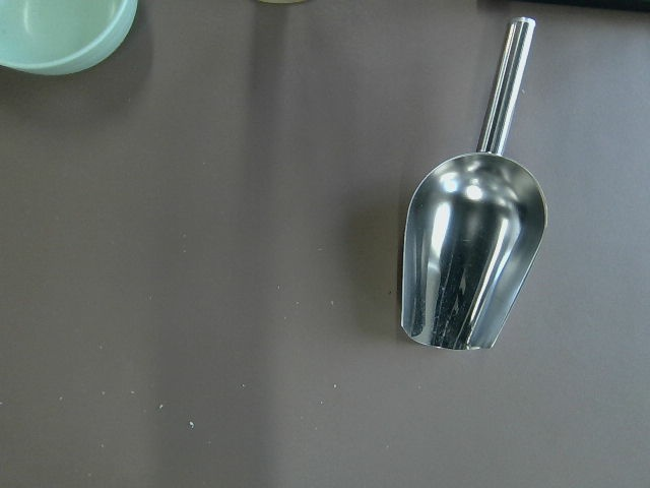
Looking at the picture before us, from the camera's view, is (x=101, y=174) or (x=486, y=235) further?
(x=101, y=174)

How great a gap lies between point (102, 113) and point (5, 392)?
0.228m

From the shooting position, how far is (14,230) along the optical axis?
1.193 feet

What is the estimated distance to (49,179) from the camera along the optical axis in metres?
0.365

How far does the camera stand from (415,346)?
0.363 meters

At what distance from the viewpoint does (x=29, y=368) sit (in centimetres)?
36.0

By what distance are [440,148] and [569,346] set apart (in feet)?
0.601

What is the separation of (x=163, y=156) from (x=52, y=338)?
0.538 feet

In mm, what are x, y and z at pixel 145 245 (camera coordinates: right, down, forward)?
(-140, 2, 364)

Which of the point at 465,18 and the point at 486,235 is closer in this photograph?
the point at 486,235

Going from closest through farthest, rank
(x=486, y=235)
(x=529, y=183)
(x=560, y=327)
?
(x=529, y=183)
(x=486, y=235)
(x=560, y=327)

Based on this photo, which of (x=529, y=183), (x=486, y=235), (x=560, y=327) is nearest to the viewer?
(x=529, y=183)

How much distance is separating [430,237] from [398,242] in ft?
0.099

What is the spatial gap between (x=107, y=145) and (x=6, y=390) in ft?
0.668

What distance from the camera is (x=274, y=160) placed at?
368 millimetres

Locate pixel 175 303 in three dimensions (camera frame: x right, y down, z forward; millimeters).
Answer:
(-117, 47, 363)

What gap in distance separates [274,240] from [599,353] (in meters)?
0.267

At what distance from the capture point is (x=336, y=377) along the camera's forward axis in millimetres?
362

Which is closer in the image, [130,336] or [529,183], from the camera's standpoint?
[529,183]

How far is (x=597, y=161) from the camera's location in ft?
1.214

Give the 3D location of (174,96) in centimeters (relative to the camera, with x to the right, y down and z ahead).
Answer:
(-11.9, -11.5, 36.9)

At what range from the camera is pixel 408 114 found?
1.215 ft

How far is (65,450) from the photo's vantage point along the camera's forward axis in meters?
0.357
